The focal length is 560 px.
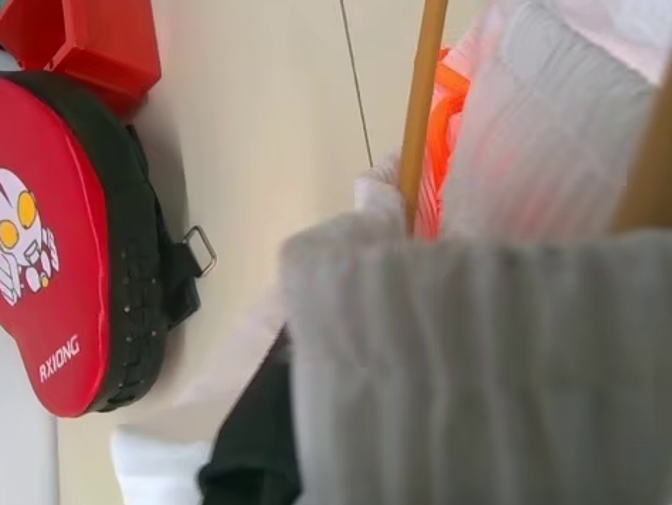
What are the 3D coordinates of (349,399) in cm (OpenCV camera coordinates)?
(0.2, 2.3, 8.6)

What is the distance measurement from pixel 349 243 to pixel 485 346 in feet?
0.090

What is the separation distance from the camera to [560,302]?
81mm

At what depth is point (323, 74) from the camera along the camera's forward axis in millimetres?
336

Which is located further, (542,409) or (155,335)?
(155,335)

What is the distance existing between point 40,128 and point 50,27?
21.9cm

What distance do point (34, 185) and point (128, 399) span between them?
15.5 cm

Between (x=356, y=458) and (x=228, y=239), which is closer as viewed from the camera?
(x=356, y=458)

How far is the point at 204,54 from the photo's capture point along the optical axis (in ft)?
1.386

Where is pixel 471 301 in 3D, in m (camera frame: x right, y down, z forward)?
(0.020, 0.007, 0.083)

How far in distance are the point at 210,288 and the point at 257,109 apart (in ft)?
0.411

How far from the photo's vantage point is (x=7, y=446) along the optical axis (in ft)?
1.634

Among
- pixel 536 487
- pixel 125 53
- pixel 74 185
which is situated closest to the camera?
pixel 536 487

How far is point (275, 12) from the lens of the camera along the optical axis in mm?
372

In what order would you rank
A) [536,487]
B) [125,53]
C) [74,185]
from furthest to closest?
1. [125,53]
2. [74,185]
3. [536,487]

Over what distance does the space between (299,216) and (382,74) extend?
0.310ft

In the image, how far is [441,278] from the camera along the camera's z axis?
84 mm

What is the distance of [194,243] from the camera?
0.406 meters

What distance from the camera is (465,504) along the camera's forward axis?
0.254 ft

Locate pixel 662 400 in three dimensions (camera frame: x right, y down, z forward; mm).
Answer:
(51, 23, 86)

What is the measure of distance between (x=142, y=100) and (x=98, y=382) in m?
0.242

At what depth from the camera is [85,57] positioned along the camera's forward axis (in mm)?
408
